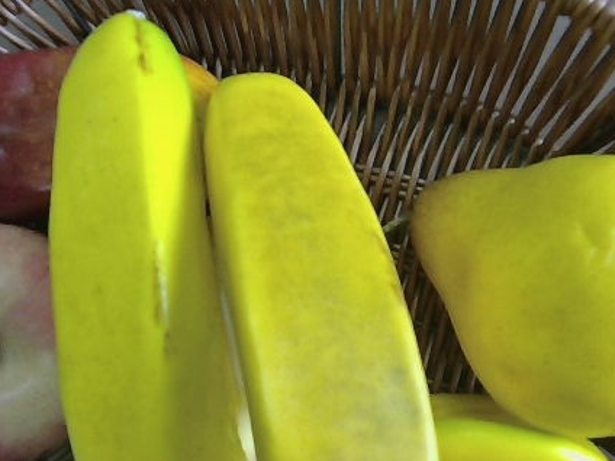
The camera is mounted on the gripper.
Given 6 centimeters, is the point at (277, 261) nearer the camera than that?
no

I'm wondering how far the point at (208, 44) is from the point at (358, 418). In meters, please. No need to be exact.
About 0.19 meters, straight-line.

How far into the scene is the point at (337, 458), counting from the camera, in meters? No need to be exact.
The point at (337, 458) sits about 0.10 meters away.

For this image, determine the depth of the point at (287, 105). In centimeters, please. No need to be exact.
The camera is 13 centimeters from the point at (287, 105).

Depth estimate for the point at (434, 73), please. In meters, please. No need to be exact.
Somewhere near 0.23 meters.

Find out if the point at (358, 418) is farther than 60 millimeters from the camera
yes

